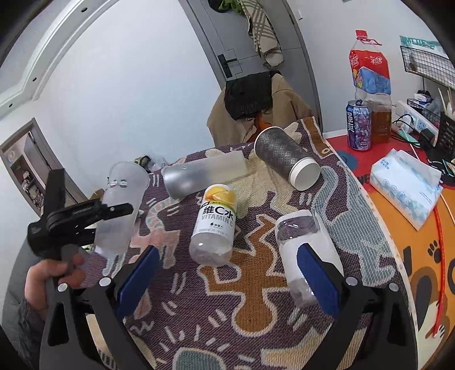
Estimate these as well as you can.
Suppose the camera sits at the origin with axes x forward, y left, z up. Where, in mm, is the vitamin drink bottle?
(246, 18, -43)
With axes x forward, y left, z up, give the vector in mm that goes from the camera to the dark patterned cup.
(299, -103, 66)
